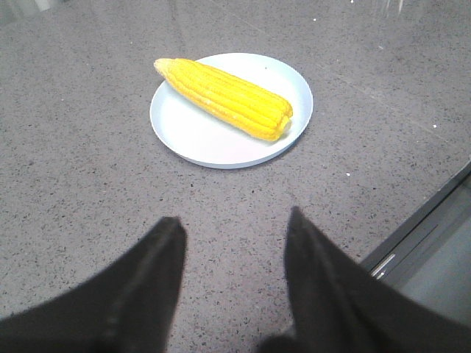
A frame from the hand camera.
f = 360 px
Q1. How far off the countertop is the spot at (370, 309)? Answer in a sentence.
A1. Its height is 21.5 centimetres.

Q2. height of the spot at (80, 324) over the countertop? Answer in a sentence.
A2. It's 22.5 centimetres up.

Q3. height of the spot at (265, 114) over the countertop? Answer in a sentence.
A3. Its height is 3.7 centimetres.

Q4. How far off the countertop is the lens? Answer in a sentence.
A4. The camera is at 29.1 centimetres.

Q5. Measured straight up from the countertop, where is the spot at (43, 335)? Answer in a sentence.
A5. Its height is 22.8 centimetres.

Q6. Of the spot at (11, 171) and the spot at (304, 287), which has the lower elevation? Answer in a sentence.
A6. The spot at (11, 171) is lower.

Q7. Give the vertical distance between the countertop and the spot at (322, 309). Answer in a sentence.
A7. Its height is 19.9 centimetres.

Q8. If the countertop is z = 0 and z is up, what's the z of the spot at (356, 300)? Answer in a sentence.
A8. It's 21.3 centimetres up.

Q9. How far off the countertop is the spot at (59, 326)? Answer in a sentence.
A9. Its height is 22.6 centimetres.

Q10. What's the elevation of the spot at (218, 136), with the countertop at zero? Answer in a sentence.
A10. It's 0.0 centimetres up.

